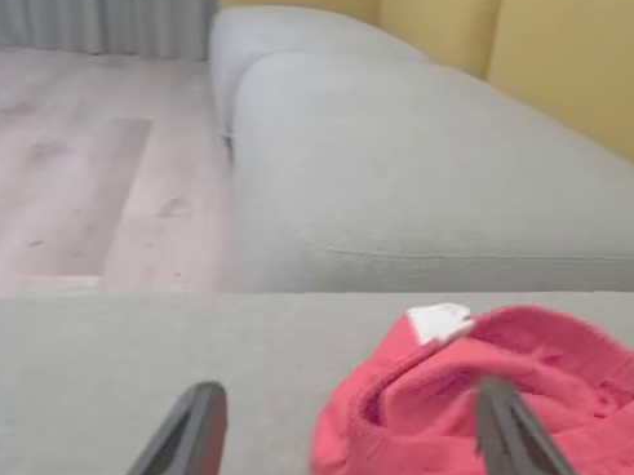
Of point (607, 207) and point (266, 71), the camera is closer to point (607, 207).
Between point (324, 402) and point (478, 239), the one more in the foreground is point (324, 402).
Between point (421, 58) and point (261, 387), the greater distance from the camera belongs to point (421, 58).
